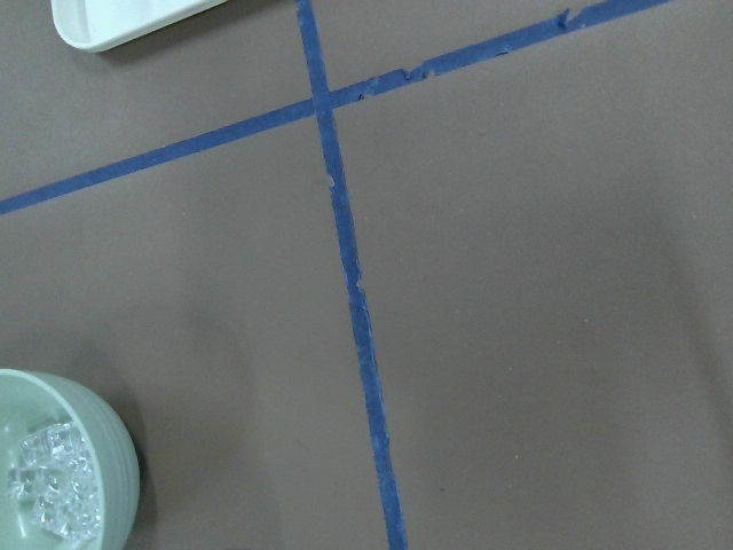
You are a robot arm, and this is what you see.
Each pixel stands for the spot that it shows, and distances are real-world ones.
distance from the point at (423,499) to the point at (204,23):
0.30 m.
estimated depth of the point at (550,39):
0.26 m.
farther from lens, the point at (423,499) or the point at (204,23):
The point at (204,23).
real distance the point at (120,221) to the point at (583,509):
0.31 m.
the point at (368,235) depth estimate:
0.28 m.
